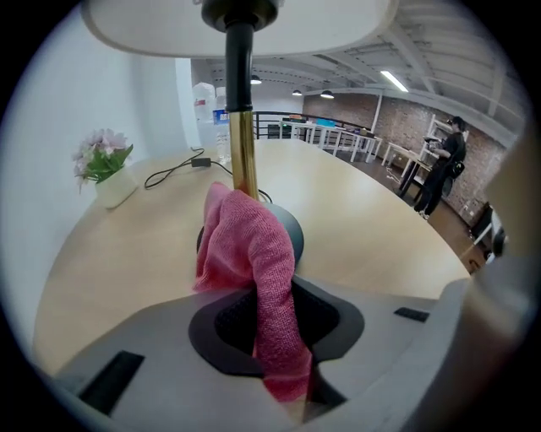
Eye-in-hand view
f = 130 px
If you measured from the camera, would the spot at pixel (304, 121) or the pink cloth at (259, 252) be closer?
=> the pink cloth at (259, 252)
Looking at this photo, what's the depth of the spot at pixel (297, 146)?
=> 599 millimetres
Let me know how far beyond the spot at pixel (357, 240) the spot at pixel (329, 123) sits along the viewing direction.
=> 2588 millimetres
